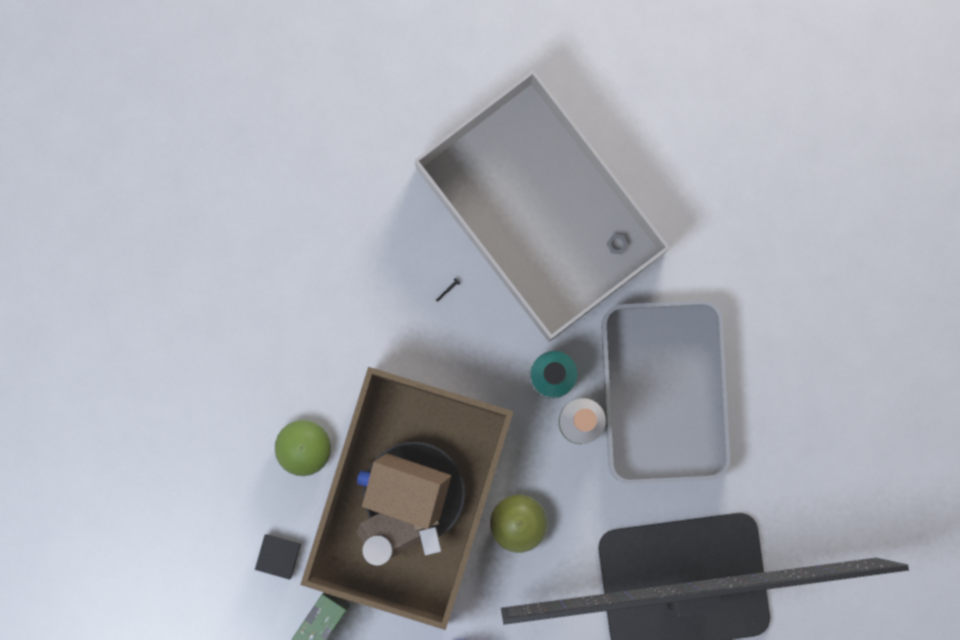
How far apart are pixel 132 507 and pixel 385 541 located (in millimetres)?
372

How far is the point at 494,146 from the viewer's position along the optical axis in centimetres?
434.7

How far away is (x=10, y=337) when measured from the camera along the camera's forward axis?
433.6 centimetres

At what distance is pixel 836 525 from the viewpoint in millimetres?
4326

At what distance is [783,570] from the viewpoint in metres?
4.19

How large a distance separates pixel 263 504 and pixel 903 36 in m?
1.09

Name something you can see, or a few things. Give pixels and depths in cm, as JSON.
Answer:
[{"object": "cube", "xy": [277, 556], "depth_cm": 427.4}, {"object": "bin", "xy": [665, 392], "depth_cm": 433.1}]

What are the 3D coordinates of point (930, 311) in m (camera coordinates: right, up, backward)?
(0.617, 0.012, -4.340)

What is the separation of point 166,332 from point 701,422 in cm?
74.1

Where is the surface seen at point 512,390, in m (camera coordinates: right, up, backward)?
(0.044, -0.096, -4.334)

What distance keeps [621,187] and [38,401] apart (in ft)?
2.79

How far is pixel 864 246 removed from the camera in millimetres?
4344

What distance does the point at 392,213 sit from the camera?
434.5cm

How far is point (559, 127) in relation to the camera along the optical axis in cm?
434.8

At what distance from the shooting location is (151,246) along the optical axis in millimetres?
4343
